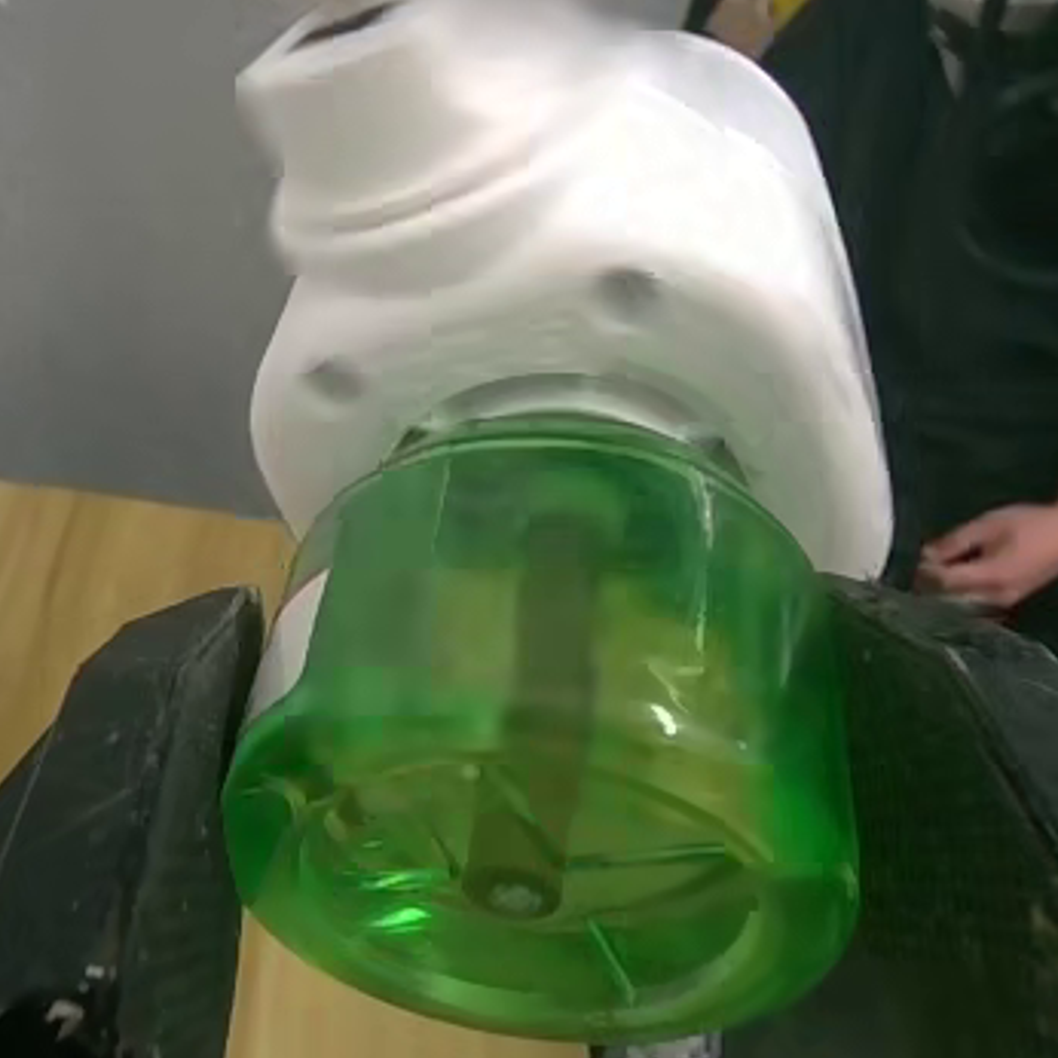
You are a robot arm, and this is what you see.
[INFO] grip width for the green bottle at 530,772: 4 centimeters.
